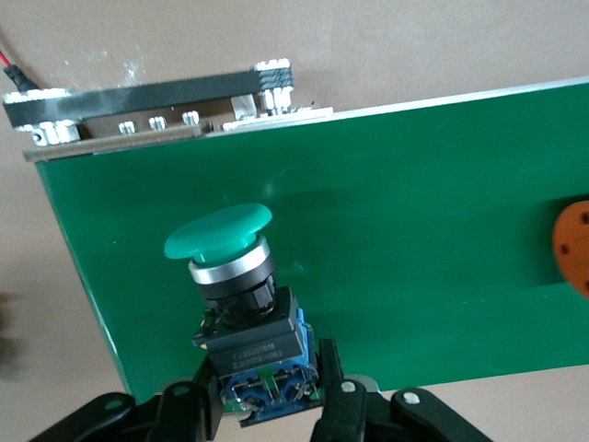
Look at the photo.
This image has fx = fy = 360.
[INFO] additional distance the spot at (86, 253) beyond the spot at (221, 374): 4 centimetres
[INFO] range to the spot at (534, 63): 21 centimetres
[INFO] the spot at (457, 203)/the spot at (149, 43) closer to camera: The spot at (457, 203)
